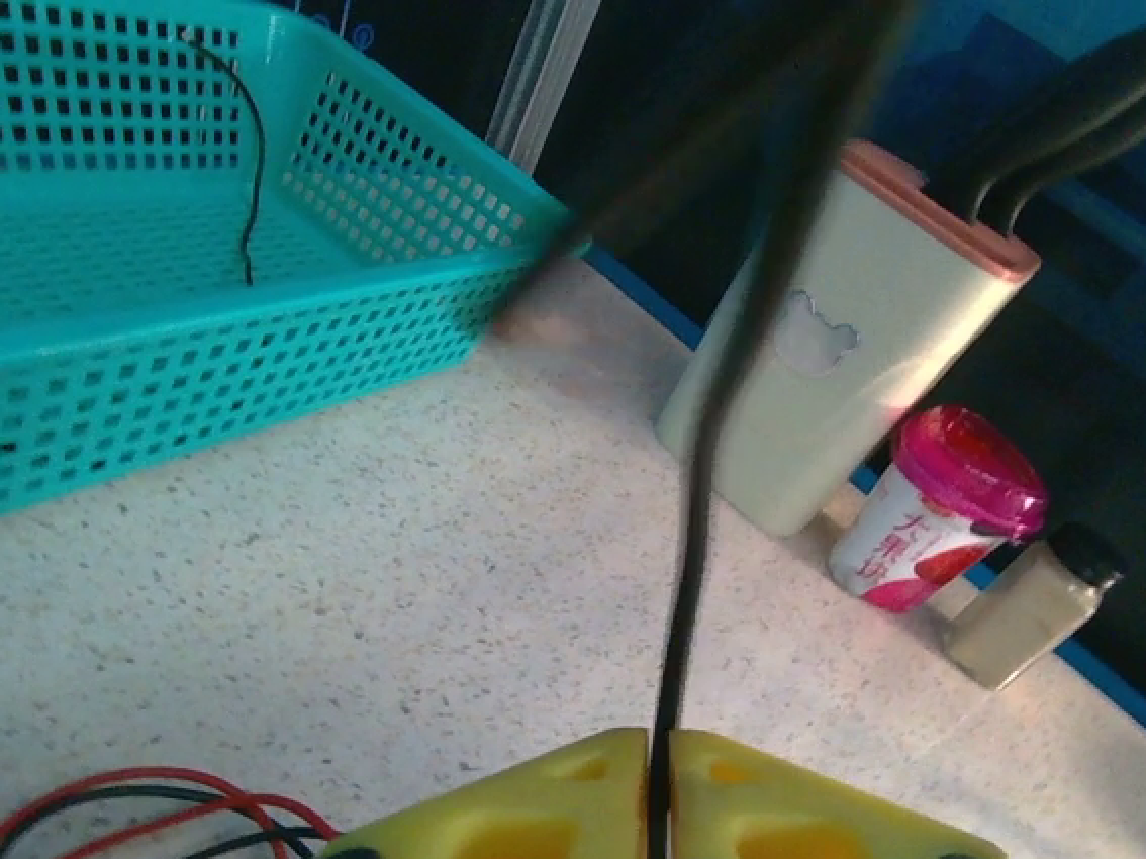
Input: Of two statements, 'the small bottle at x=1054, y=587 is left of the centre' and 'the small bottle at x=1054, y=587 is right of the centre', which is false, the second or the first?
Output: the first
Input: Suppose someone pokes the pink-lidded cup so it slides right in the picture; does it go toward the centre or away from the centre of the frame?
Output: away from the centre
